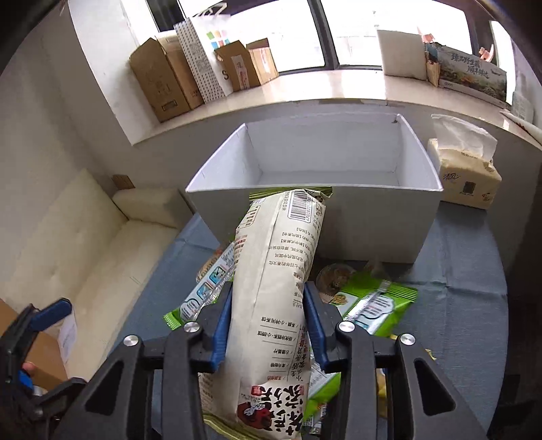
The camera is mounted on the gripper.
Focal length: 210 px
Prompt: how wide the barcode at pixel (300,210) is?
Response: 1.5 centimeters.

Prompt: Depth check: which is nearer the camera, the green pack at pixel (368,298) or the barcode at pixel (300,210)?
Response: The barcode.

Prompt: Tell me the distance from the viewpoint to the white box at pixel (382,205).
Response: 17.0 centimeters.

